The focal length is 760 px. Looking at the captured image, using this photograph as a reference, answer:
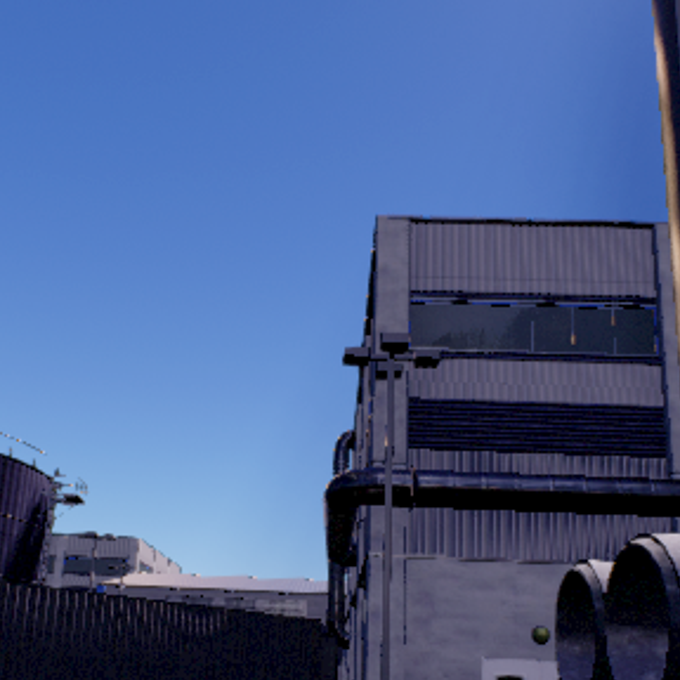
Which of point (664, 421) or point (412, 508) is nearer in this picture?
point (412, 508)

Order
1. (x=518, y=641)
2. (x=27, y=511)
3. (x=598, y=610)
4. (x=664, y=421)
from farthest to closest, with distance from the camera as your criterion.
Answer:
1. (x=27, y=511)
2. (x=664, y=421)
3. (x=518, y=641)
4. (x=598, y=610)

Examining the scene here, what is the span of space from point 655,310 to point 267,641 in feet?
48.2

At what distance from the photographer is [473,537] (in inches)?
774

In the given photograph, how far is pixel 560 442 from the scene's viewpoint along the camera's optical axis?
20826 millimetres

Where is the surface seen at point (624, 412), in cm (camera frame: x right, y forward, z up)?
(782, 2122, -215)

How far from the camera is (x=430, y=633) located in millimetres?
18572

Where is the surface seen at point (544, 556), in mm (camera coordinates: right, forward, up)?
(5398, 19481, -5778)

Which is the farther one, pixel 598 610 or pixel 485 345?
pixel 485 345

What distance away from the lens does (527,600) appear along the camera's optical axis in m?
19.0

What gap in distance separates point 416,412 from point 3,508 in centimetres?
2629

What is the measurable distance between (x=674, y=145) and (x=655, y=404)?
65.2ft

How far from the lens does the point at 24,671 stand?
15.3 meters

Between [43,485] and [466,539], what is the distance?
29.8 meters

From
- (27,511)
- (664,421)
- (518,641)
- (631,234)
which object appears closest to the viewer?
(518,641)

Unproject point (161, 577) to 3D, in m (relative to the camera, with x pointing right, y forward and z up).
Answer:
(-17.73, 71.32, -23.71)

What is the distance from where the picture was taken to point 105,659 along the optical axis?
16846 mm

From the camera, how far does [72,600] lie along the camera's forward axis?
54.7 feet

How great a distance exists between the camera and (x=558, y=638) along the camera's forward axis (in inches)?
425

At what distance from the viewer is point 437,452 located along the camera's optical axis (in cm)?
2065

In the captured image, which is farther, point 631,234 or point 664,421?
point 631,234

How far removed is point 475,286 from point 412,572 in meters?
8.53

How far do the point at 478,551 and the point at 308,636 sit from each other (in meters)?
6.53
